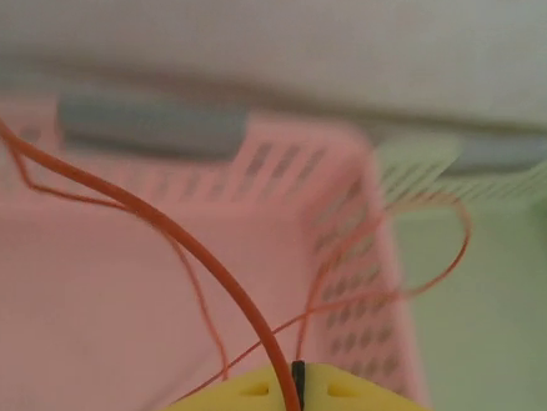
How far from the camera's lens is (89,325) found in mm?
246

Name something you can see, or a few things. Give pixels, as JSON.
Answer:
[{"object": "red-orange cable", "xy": [212, 266]}]

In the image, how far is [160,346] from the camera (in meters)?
0.254

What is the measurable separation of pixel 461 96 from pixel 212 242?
173 millimetres

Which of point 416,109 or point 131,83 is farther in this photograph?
point 416,109

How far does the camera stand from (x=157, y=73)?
274 millimetres

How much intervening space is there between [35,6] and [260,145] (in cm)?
12.0

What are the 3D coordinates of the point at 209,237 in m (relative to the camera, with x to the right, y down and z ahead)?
(-0.037, 0.019, 0.284)

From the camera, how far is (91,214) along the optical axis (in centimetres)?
26.4

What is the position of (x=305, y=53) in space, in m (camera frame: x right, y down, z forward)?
(0.017, -0.079, 0.261)

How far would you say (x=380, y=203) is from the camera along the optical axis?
0.235 metres

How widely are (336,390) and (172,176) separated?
18.8cm

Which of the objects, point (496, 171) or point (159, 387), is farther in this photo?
point (496, 171)

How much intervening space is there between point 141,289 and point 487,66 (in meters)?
0.225

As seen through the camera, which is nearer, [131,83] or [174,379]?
[174,379]

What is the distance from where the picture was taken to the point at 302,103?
303mm

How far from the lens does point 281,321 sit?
0.279 meters

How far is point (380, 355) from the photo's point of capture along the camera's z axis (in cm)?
22.7
